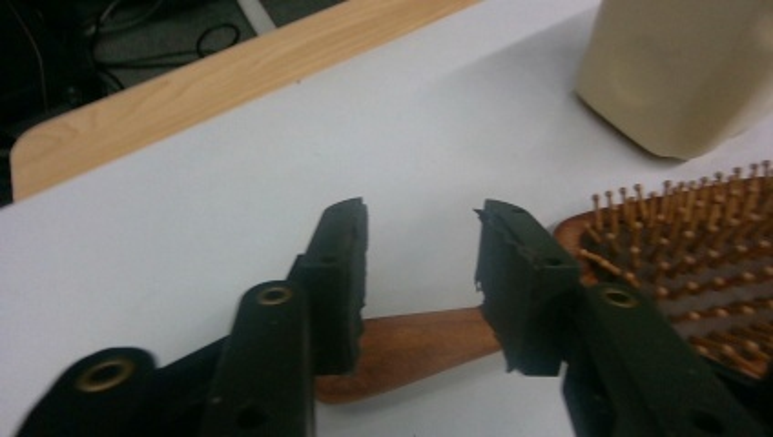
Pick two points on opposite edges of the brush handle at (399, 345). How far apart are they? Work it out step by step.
Actual span ≈ 2.5 cm
Edges: (390, 318), (411, 382)
Span in pixels = √((411 - 390)² + (382 - 318)²) = 67 px
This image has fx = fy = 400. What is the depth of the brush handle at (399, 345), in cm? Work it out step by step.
Distance = focal length × actual span / span in pixels = 400 × 2.5 / 67 = 14.9 cm
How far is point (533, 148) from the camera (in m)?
0.220
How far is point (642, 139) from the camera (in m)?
0.205
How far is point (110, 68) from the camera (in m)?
1.316
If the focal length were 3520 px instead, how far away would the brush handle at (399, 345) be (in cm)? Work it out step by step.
Distance = focal length × actual span / span in pixels = 3520 × 2.5 / 67 = 131.3 cm
